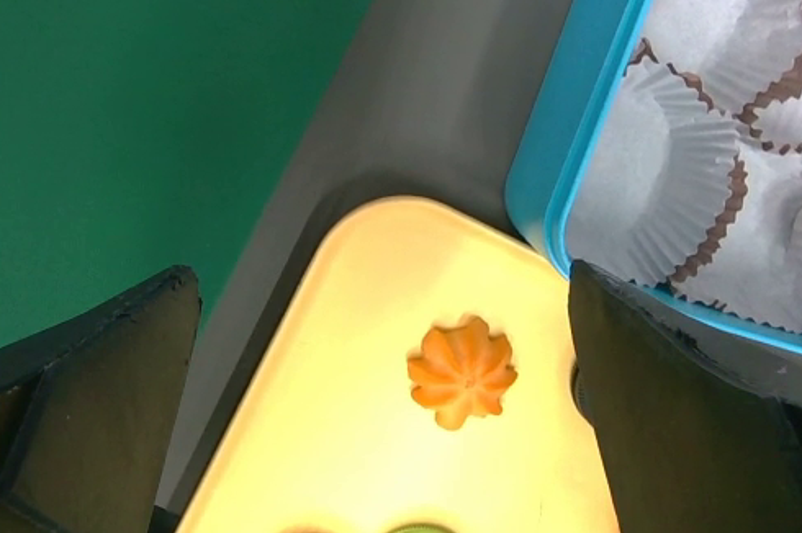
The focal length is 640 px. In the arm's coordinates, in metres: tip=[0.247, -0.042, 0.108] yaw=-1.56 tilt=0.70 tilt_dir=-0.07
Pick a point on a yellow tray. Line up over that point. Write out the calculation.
Yellow tray: at (329, 450)
Where the gripper would land: (367, 209)
Offset right in the picture ≈ -0.017 m
Offset up in the picture ≈ -0.102 m
Picture right, in the arm's axes = (cos(yaw), sin(yaw)) = (cos(-1.56), sin(-1.56)) = (0.011, -1.000)
Picture up, in the arm's axes = (-sin(yaw), cos(yaw)) = (1.000, 0.011)
Move = offset right · picture right + offset up · picture up = -0.017 · (0.011, -1.000) + (-0.102) · (1.000, 0.011) = (-0.102, 0.016) m
Target = tip + move = (0.247, -0.042) + (-0.102, 0.016) = (0.145, -0.026) m
Length of the move = √((-0.102)² + 0.016²) = 0.103 m
Lined up to begin with (within 0.02 m)? 0.103 ≥ 0.02, so no
